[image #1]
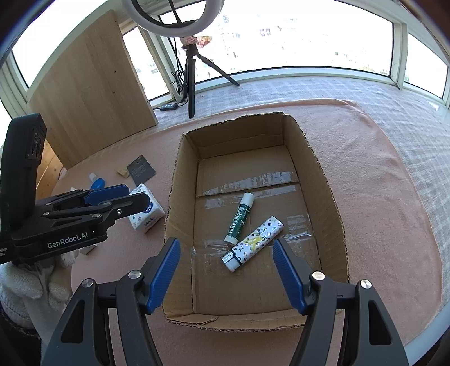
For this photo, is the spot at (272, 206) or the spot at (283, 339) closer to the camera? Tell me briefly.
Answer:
Should be the spot at (283, 339).
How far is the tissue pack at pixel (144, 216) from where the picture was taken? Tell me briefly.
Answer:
Roughly 23.9 centimeters from the viewpoint.
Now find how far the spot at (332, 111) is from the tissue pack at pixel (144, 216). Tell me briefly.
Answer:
Estimated: 42.7 centimeters.
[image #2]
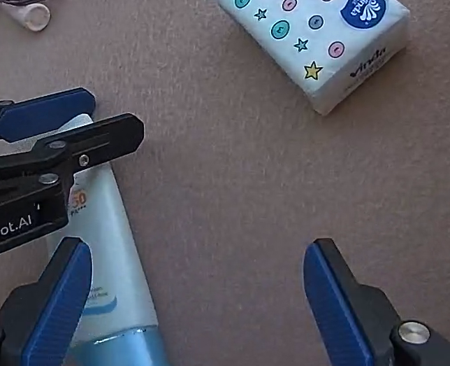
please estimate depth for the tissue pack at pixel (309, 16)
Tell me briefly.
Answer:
15.9 centimeters, roughly.
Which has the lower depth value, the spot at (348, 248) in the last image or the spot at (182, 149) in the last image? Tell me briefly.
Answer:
It's the spot at (348, 248) in the last image.
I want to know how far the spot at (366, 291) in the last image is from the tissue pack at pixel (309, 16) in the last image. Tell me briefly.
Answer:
~11.1 centimeters
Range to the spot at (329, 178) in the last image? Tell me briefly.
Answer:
Roughly 17.2 centimeters.
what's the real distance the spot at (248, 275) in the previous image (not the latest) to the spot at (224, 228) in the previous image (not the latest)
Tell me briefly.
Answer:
Approximately 6.9 centimeters.
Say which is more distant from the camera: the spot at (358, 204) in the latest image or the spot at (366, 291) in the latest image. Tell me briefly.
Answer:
The spot at (358, 204) in the latest image, it's more distant.
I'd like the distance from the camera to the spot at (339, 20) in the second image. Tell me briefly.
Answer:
15.3 centimeters, roughly.
